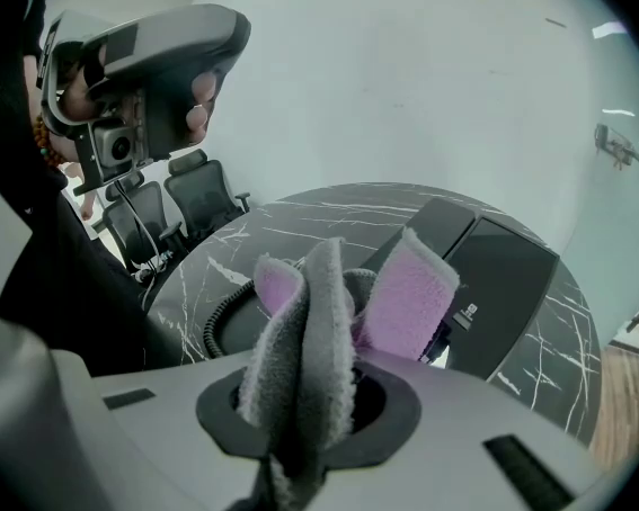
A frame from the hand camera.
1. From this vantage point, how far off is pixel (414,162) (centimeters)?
Approximately 59.9 cm
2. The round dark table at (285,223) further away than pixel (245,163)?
No
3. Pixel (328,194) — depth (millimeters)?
Approximately 544 mm
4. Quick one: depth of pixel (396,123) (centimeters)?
Approximately 55.2 cm
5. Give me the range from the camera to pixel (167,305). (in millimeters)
Approximately 221 mm
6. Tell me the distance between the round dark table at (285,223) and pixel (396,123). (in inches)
Approximately 24.1 in
